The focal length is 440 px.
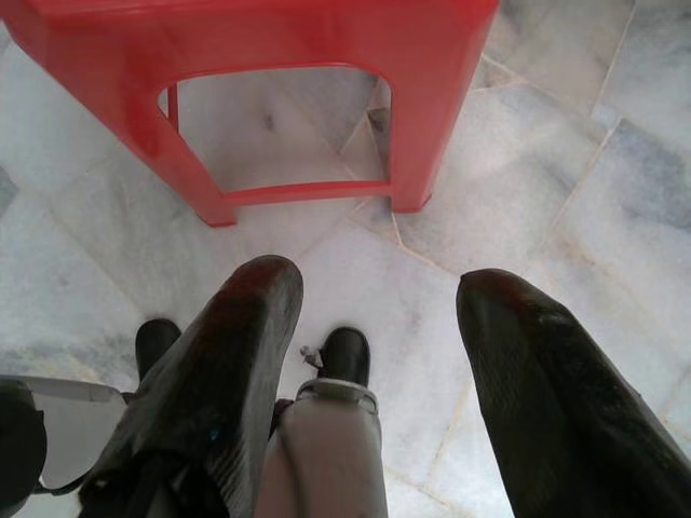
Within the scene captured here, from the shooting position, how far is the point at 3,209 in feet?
2.14

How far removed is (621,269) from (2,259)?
0.93m

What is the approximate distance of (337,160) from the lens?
2.122 feet

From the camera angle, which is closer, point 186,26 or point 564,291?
point 186,26

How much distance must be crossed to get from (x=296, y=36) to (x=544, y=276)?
1.797 feet

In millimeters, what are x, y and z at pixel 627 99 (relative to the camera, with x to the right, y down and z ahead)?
(434, -235, 652)

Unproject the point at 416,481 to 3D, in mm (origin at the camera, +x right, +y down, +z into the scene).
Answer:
(104, 325, 613)

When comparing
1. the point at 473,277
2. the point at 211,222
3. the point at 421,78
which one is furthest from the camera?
the point at 211,222

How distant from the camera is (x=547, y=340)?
0.216 ft

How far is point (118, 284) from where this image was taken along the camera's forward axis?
0.64 m

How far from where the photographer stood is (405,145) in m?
0.38

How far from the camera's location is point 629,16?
25.92 inches

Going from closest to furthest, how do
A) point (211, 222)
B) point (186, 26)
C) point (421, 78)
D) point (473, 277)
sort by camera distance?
1. point (473, 277)
2. point (186, 26)
3. point (421, 78)
4. point (211, 222)

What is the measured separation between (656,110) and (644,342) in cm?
35.1

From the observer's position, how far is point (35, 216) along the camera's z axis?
651 millimetres

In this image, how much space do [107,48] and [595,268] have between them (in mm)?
660

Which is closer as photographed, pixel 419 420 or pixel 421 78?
pixel 421 78

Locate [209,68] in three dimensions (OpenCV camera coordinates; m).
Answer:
(-0.072, -0.101, 0.234)

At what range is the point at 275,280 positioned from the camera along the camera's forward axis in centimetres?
8.8

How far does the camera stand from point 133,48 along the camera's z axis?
0.21m

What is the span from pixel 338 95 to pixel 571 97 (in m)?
0.35

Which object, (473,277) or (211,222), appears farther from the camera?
(211,222)

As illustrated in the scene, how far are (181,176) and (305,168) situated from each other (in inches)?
9.85
